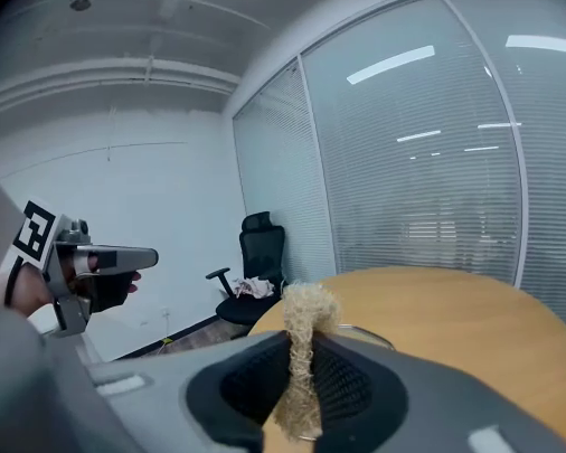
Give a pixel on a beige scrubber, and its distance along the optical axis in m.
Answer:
column 303, row 348, 0.09 metres
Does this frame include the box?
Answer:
no
